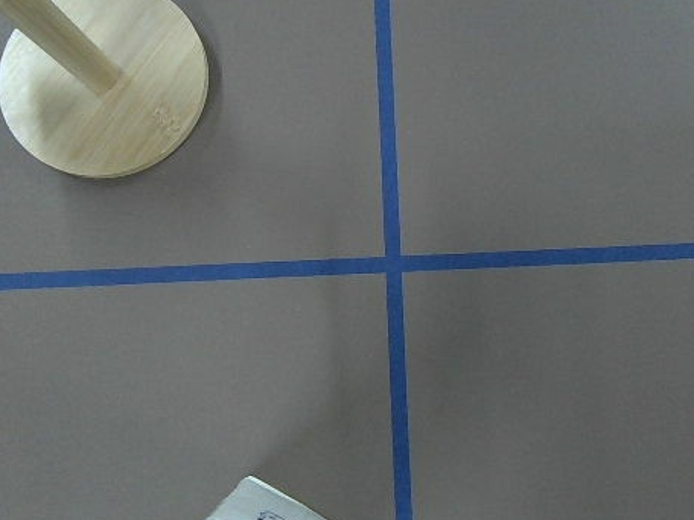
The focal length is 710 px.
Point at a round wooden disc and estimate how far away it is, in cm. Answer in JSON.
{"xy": [117, 133], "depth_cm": 43.1}
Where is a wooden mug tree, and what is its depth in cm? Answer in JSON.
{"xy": [104, 61], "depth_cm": 41.3}
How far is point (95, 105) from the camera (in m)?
0.43
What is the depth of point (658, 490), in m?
0.43
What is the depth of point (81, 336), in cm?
42.7
